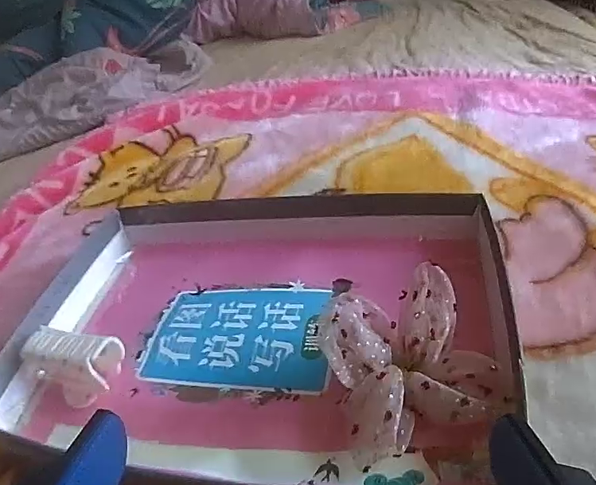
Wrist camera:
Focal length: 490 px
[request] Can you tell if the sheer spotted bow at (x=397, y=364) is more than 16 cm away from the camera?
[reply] Yep.
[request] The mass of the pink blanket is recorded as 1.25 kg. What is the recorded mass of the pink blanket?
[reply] The recorded mass of the pink blanket is 1.25 kg.
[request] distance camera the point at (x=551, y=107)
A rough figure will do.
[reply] 55 cm.
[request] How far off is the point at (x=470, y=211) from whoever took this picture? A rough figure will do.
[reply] 34 cm.
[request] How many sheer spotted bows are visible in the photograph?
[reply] There is one sheer spotted bow visible.
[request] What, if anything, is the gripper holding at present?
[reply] The gripper is not holding anything.
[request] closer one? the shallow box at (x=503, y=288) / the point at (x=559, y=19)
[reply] The shallow box at (x=503, y=288).
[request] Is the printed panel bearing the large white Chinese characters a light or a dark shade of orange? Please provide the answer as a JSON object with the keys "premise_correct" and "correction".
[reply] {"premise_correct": false, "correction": "The panel bearing the large white Chinese characters is blue, not orange."}
